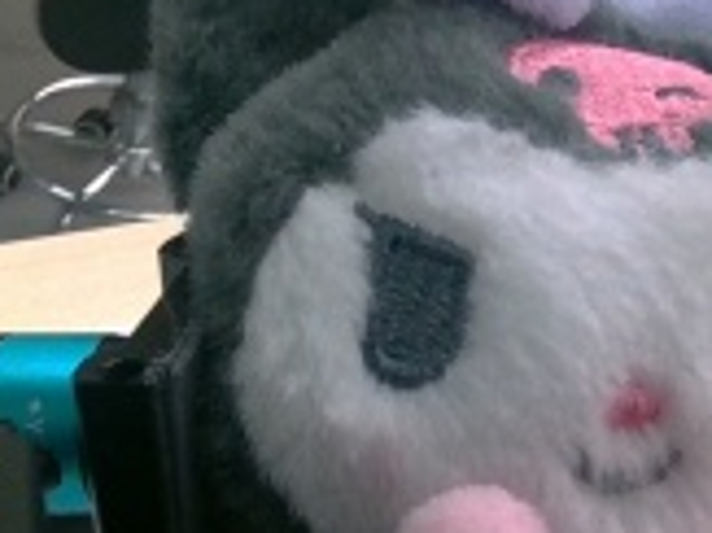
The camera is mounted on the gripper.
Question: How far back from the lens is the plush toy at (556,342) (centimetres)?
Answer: Around 6.9 cm.

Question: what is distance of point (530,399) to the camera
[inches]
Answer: Around 2.7 in.

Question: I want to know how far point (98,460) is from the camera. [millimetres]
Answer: Around 79 mm.

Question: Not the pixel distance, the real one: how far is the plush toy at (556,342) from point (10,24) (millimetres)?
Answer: Around 1780 mm.

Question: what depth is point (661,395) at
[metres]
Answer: Around 0.070 m.

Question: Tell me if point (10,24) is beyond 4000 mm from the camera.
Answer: Nope.

